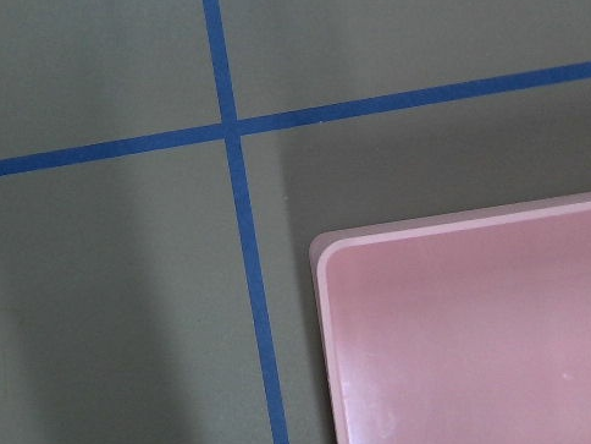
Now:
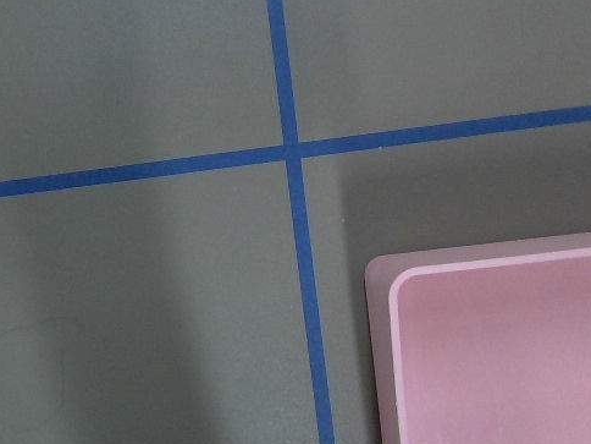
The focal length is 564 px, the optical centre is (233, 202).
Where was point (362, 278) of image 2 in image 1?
[306, 256]
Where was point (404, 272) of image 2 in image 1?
[333, 243]
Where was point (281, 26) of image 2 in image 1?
[214, 0]
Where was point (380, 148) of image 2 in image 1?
[320, 123]
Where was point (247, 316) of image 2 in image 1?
[191, 299]
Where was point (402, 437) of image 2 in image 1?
[337, 413]
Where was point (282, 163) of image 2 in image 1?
[222, 141]
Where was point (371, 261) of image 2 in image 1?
[315, 238]
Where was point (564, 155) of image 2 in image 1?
[507, 124]
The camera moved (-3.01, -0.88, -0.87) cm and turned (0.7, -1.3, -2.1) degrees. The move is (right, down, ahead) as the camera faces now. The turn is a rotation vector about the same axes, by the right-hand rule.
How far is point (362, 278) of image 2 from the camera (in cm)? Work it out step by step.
Same point in image 1: (306, 256)
Lens distortion: small
Corrected for the turn = (306, 256) rotated by (-0.7, 1.3, 2.1) degrees = (317, 266)
Disparity in x = 317 − 362 = -45 px
Pixels from centre = 317 − 233 = 84 px
Depth = (focal length × move right − pixels from centre × move ahead) / disparity = (564 × (-3.01) − 84 × (-0.87)) / (-45) = (-1697.64 − (-73.08)) / (-45) = -1624.56 / (-45) = 36.1 cm
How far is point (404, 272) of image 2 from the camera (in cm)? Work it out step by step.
Same point in image 1: (333, 243)
Lens distortion: small
Corrected for the turn = (333, 243) rotated by (-0.7, 1.3, 2.1) degrees = (345, 254)
Disparity in x = 345 − 404 = -59 px
Pixels from centre = 345 − 233 = 112 px
Depth = (focal length × move right − pixels from centre × move ahead) / disparity = (564 × (-3.01) − 112 × (-0.87)) / (-59) = (-1697.64 − (-97.44)) / (-59) = -1600.2 / (-59) = 27.1 cm
